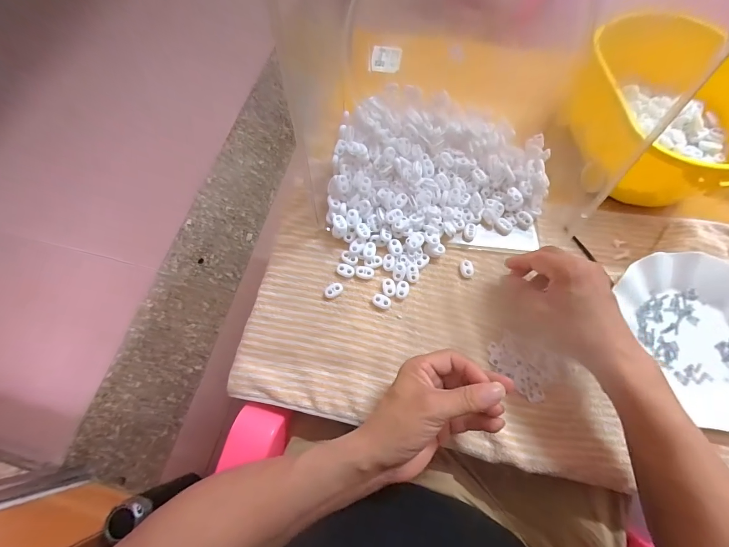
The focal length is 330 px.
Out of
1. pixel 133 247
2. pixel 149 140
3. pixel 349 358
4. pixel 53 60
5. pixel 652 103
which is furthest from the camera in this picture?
pixel 133 247

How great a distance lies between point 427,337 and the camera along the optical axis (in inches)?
14.71

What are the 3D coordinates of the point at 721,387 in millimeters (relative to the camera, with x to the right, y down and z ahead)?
(374, 119, 344)

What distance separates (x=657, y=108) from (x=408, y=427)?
0.504 meters

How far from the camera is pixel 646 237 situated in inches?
16.20

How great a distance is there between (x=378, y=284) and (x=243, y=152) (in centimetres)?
93.9

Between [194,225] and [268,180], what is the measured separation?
0.265 meters

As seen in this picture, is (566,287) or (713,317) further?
(713,317)

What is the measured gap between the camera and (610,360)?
27.4cm

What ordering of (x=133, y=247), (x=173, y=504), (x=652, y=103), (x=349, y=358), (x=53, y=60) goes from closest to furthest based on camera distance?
(x=173, y=504) → (x=349, y=358) → (x=652, y=103) → (x=53, y=60) → (x=133, y=247)

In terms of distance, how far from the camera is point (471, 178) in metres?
0.422

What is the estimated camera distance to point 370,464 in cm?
26.3

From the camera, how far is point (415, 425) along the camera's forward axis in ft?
0.849

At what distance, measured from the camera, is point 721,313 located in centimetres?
37.1

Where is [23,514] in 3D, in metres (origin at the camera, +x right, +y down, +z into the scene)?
(-0.574, 0.406, 0.551)

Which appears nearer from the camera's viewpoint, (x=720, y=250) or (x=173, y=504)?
(x=173, y=504)

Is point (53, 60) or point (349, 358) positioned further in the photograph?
point (53, 60)

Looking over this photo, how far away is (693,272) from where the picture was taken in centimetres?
37.6

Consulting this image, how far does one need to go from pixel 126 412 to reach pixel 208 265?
0.409 meters

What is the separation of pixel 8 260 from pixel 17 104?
0.962ft

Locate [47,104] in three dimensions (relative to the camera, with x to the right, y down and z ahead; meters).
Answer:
(-0.636, -0.338, 0.658)

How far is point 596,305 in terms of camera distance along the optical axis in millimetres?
287

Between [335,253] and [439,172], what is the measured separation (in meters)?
0.168
